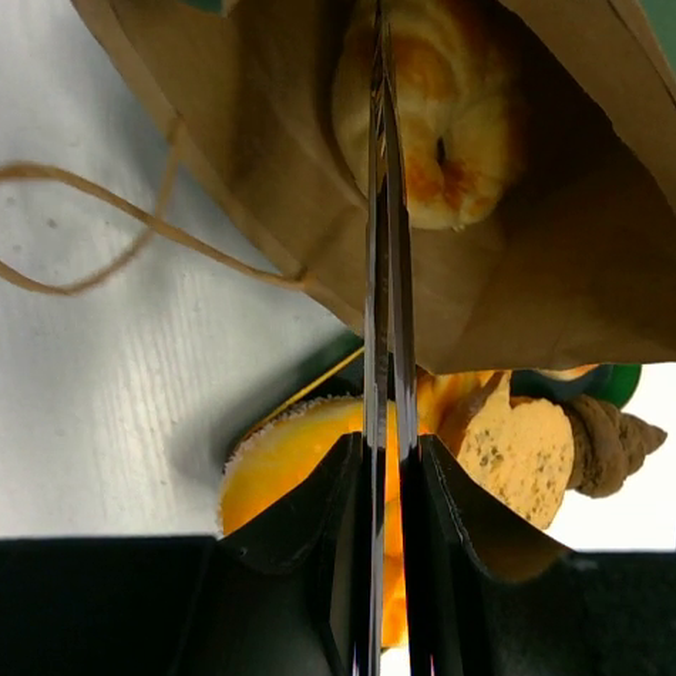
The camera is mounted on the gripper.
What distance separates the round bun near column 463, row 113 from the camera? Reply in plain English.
The camera sees the round bun near column 463, row 113 at a depth of 235 millimetres.
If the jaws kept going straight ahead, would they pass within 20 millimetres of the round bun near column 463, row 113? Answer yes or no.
No.
